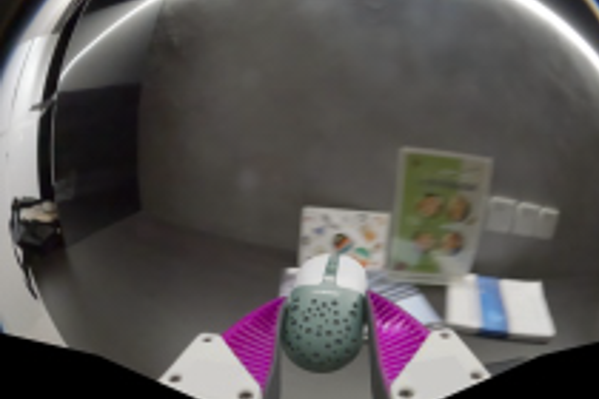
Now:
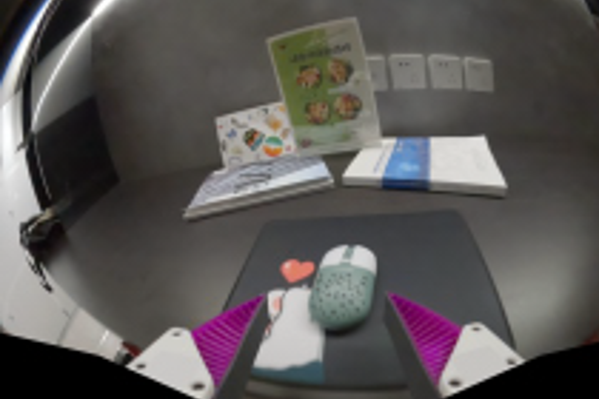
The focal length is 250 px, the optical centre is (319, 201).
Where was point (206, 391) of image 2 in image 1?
on the gripper
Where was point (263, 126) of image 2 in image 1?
[357, 234]
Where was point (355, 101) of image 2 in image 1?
[460, 240]
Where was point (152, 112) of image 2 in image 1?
[213, 157]
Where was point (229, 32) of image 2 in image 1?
[347, 110]
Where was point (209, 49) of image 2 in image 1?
[316, 119]
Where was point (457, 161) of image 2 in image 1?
[524, 310]
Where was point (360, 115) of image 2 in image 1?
[460, 254]
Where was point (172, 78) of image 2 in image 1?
[255, 130]
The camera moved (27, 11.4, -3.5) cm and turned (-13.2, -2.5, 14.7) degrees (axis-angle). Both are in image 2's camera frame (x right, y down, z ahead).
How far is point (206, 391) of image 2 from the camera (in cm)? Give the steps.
Match in image 1: it moves with the camera, so can't triangulate
Depth by eye ≈ 5.6 cm
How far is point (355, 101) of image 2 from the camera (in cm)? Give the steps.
Match in image 1: (460, 240)
Lens distortion: too large to triangulate
Depth by eye ≈ 53.2 cm
